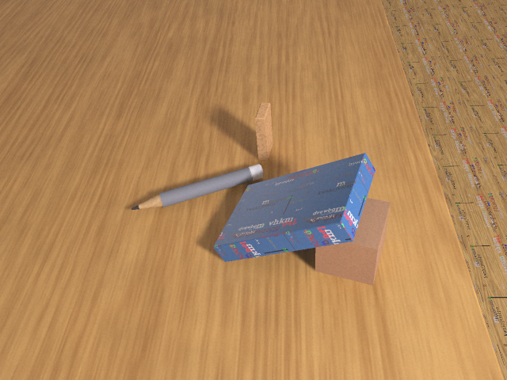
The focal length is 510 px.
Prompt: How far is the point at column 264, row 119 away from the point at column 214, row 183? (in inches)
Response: 3 inches

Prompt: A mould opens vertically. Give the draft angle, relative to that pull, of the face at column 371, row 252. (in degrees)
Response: 0°

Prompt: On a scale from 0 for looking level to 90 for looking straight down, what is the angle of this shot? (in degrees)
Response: 42°

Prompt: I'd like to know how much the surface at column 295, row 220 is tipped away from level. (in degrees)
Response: 30°

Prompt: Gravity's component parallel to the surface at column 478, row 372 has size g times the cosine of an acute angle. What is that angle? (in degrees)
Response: 90°

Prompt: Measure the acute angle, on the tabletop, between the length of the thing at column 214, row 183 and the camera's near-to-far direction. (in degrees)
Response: 74°

